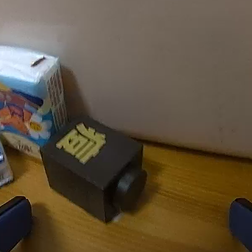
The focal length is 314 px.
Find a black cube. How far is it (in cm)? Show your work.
Pixel: (92, 165)
Edges: (47, 142), (143, 193)
Size in the image = √((143 − 47)² + (193 − 142)²) = 109 px
Actual size ≈ 5.2 cm
Distance from the camera = focal length × actual size ÷ size in the image = 314 × 5.2 ÷ 109 = 15.0 cm
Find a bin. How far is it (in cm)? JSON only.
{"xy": [171, 34], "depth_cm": 12.5}
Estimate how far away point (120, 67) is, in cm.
14.4
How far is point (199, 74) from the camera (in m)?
0.14
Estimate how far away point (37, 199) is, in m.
0.16
